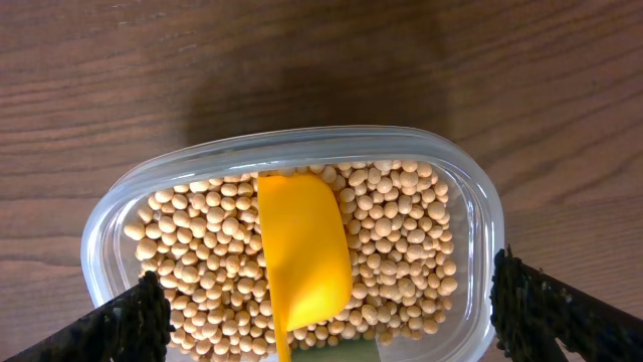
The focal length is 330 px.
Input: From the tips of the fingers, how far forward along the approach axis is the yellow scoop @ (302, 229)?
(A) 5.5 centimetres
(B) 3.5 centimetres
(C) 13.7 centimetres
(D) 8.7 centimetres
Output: (B) 3.5 centimetres
